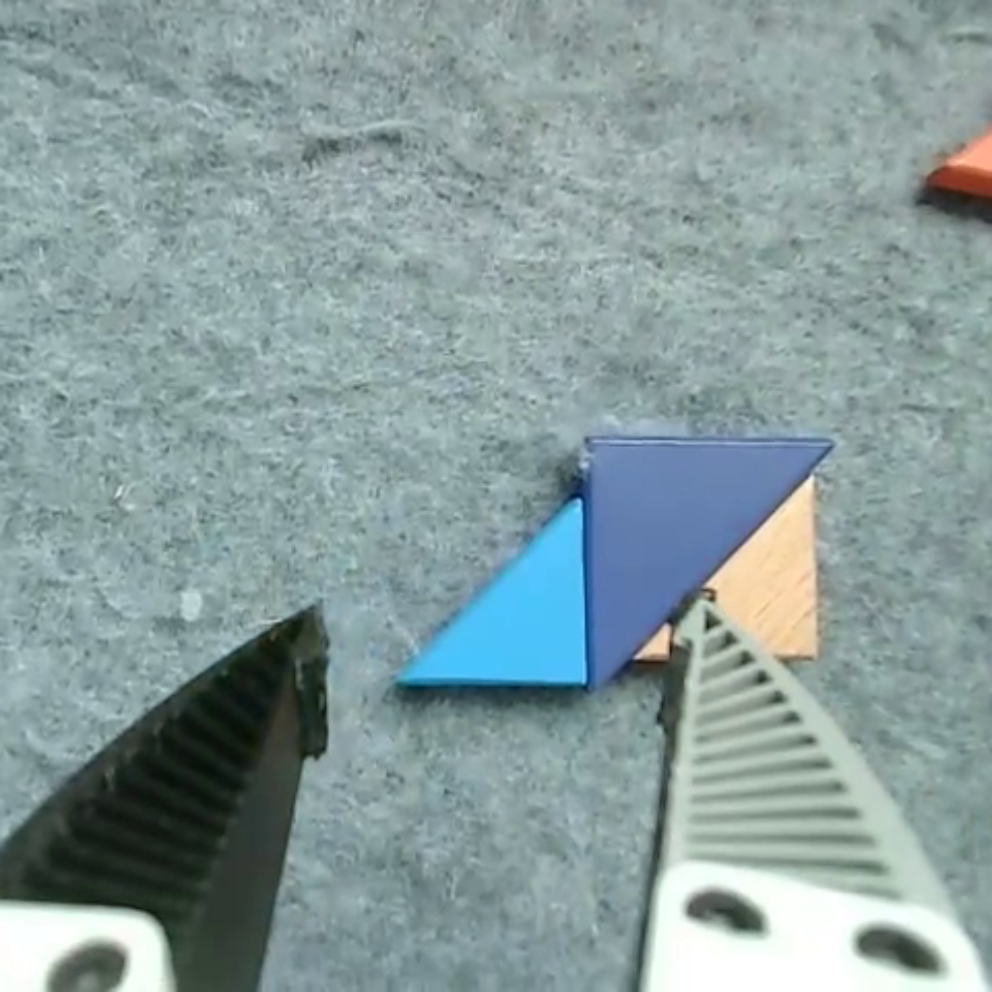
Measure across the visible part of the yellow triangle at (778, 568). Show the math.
Physical size ≈ 1.8 cm
Endpoints: (719, 570), (814, 568)
Size in pixels = √((814 − 719)² + (570 − 568)²) = 95 px
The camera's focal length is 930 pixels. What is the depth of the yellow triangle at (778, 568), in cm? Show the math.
Depth = focal length × physical size / size in pixels = 930 × 1.8 / 95 = 17.6 cm
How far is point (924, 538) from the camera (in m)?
0.18
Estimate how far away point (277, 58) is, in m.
0.19
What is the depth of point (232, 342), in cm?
18.2
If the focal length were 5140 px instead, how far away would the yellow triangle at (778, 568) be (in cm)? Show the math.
Depth = focal length × physical size / size in pixels = 5140 × 1.8 / 95 = 97.4 cm
